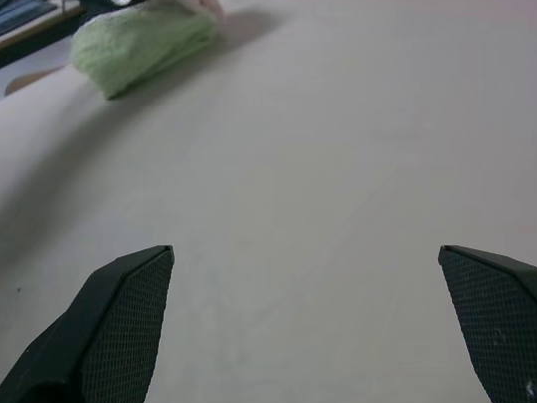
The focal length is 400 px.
**Quick question, how long is the green towel near <127, 45>?**
133 mm

**Does the green towel near <127, 45> fit in 200 mm of space side to side?**
Yes

**Let me know the depth of the green towel near <127, 45>.**
419 mm

